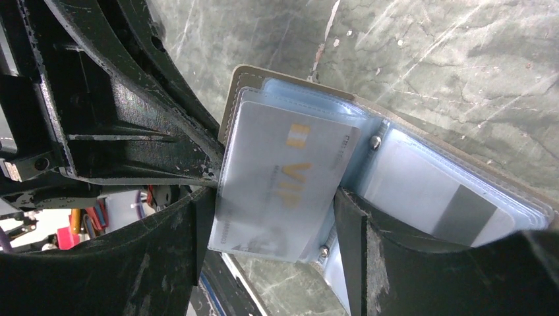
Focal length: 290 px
Q1. Distance from the point at (374, 227) to the point at (470, 128) (inches)?
A1. Approximately 2.3 inches.

Q2. Estimate the camera's range to the point at (293, 13). (in inches)
A2. That's 6.8 inches.

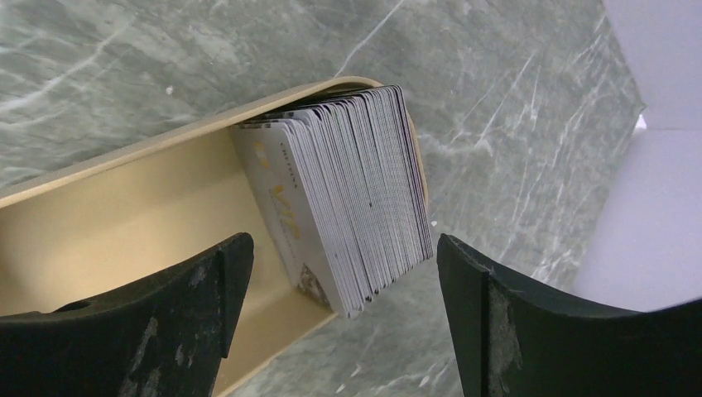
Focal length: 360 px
Q3. Distance from the point at (229, 376) to the point at (165, 179) (inches)?
A3. Approximately 3.5 inches.

Q4. Estimate the camera's range to the point at (287, 38). (in inches)
A4. That's 7.0 inches.

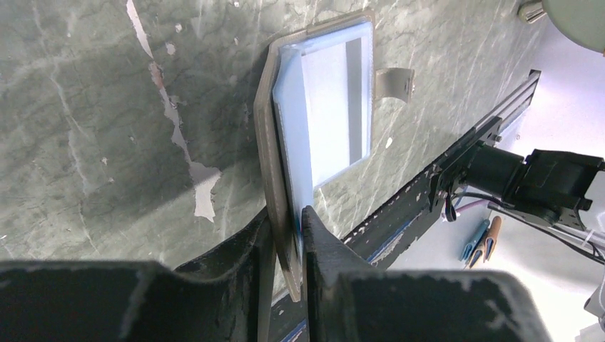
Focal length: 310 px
Q5. Distance from the point at (526, 215) to the point at (357, 71) (inches)?
A5. Approximately 13.1 inches.

Q6. Estimate the camera's range to the point at (526, 215). (in inches)
A6. That's 15.0 inches.

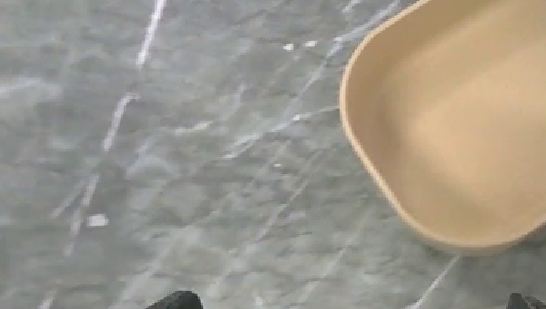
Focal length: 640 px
Q7. Distance from the point at (8, 255) to the point at (344, 281) (inches)?
A7. Approximately 6.3 inches.

Q8. Estimate the camera's range to the point at (185, 218). (in inches)
A8. That's 12.1 inches.

